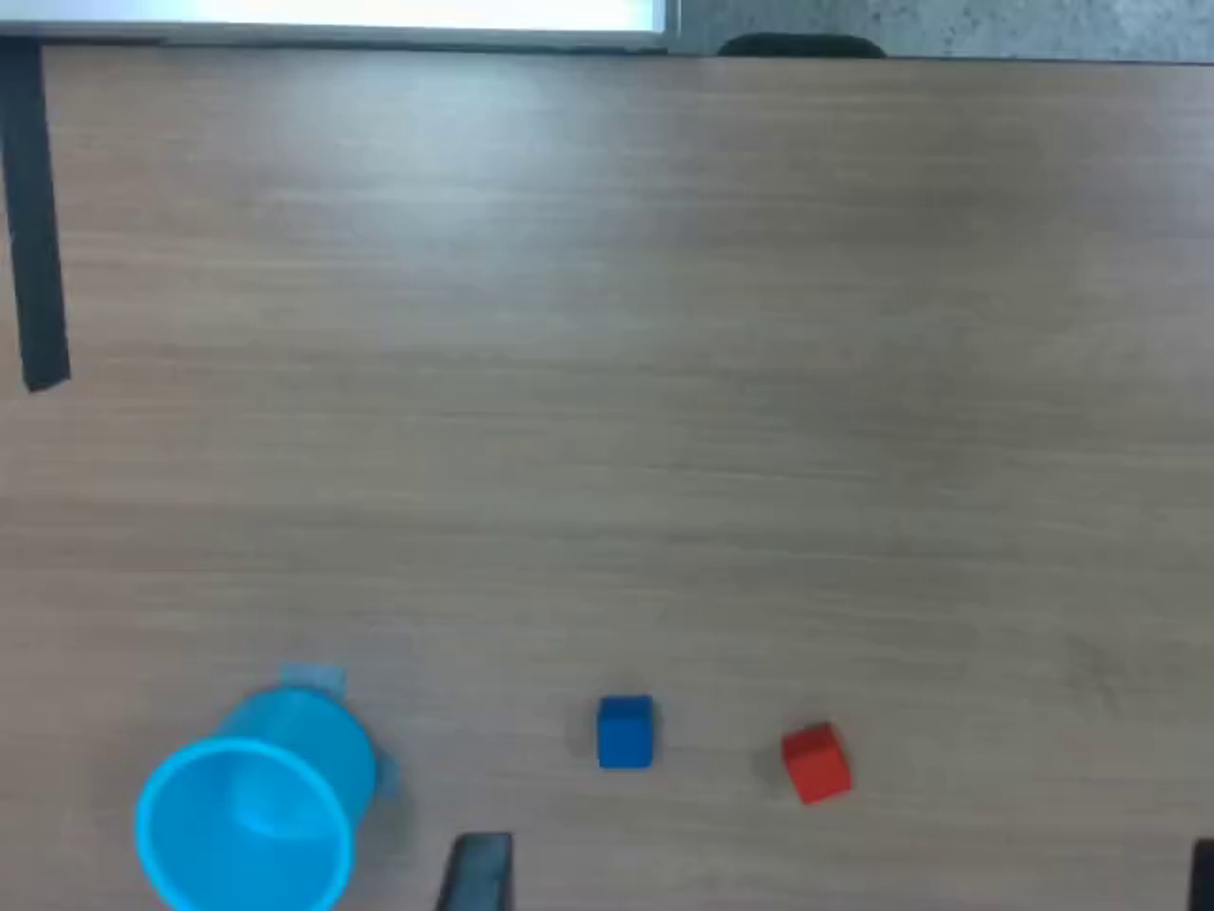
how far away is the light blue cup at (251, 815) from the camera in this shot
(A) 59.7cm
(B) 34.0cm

(A)

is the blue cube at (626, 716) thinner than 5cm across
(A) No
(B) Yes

(B)

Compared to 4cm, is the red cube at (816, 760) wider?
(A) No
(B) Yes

(A)

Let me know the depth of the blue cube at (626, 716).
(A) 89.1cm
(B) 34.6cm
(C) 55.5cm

(C)

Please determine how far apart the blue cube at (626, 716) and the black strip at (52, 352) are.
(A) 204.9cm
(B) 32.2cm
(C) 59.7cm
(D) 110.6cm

(B)

